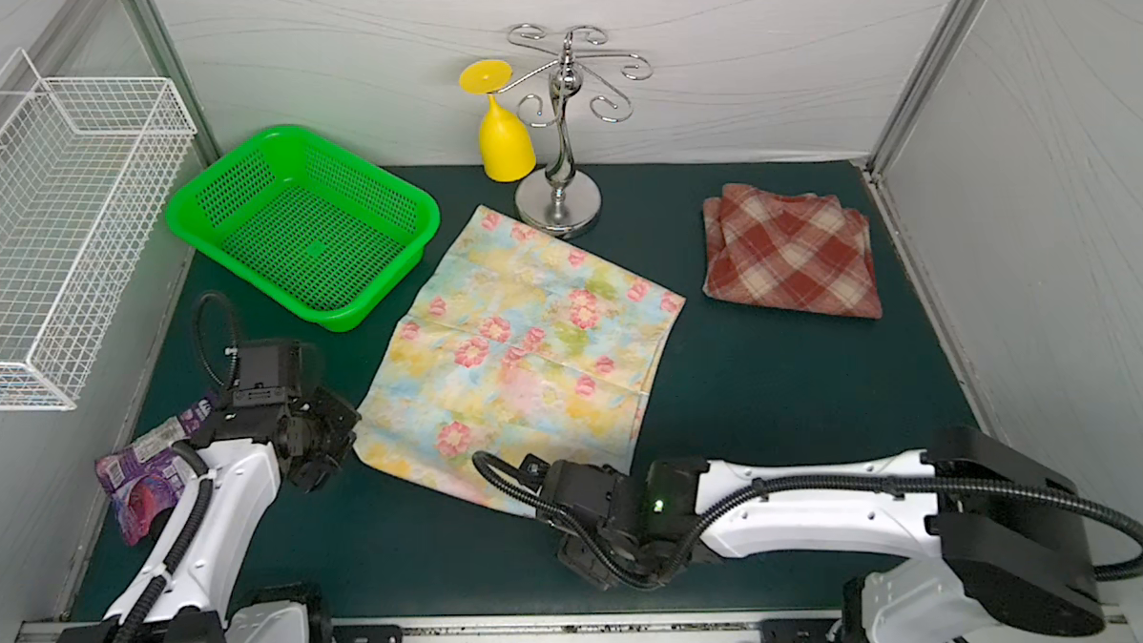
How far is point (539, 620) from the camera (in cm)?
78.5
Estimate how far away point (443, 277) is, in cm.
108.8
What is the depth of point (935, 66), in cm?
109.9
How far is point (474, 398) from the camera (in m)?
0.944
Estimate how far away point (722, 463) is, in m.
0.582
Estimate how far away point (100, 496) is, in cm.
85.5
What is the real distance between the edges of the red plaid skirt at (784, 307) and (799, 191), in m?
0.213
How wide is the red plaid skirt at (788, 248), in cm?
26.7
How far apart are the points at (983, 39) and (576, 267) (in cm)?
68.3
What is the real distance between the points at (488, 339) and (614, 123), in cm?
35.2
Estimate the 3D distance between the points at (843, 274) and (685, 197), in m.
0.271
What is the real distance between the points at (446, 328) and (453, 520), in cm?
27.4
